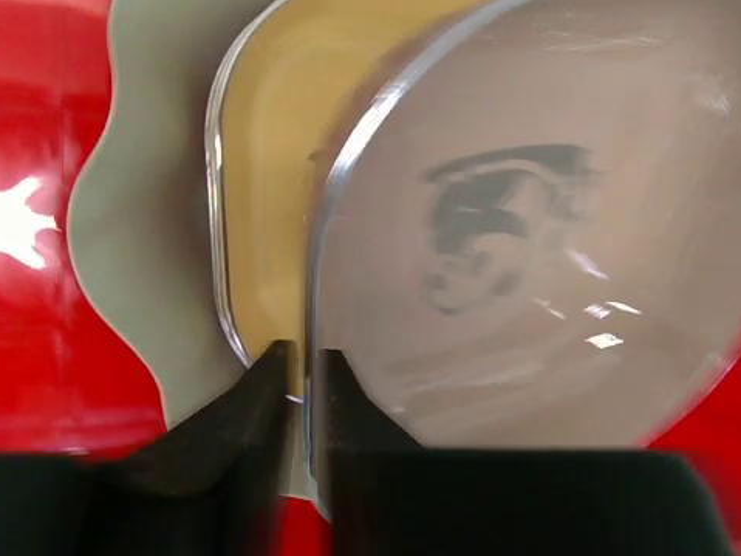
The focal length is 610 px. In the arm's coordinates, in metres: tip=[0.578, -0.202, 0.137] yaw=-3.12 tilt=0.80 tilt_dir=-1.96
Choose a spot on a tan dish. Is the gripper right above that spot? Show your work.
Tan dish: at (570, 205)
Spot straight below the gripper: (251, 316)
Error right in the image ≈ 0.103 m
Error up in the image ≈ 0.036 m
Image right, in the arm's axes = (cos(yaw), sin(yaw)) = (cos(-3.12), sin(-3.12)) = (-1.000, -0.022)
Image up, in the arm's axes = (-sin(yaw), cos(yaw)) = (0.022, -1.000)
Move = error right * image right + error up * image up = 0.103 * (-1.000, -0.022) + 0.036 * (0.022, -1.000) = (-0.102, -0.038) m
Target = tip + move = (0.578, -0.202) + (-0.102, -0.038) = (0.476, -0.240) m
Distance to move = sqrt((-0.102)^2 + (-0.038)^2) = 0.109 m
Lined up (within 0.02 m)? 0.109 >= 0.02, so no
